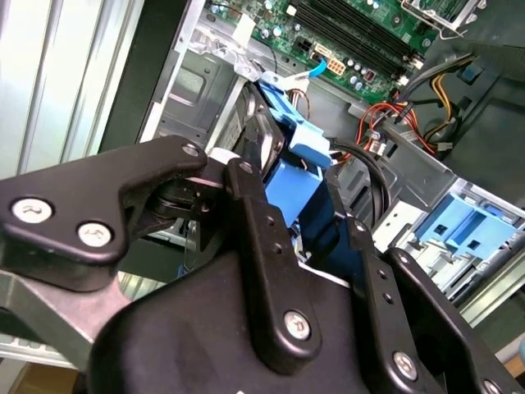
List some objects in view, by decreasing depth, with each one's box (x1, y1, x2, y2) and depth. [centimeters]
1. black cable: [410, 98, 443, 108]; 38.4 cm
2. green motherboard: [208, 0, 436, 103]; 33.0 cm
3. black cable: [331, 138, 391, 227]; 31.0 cm

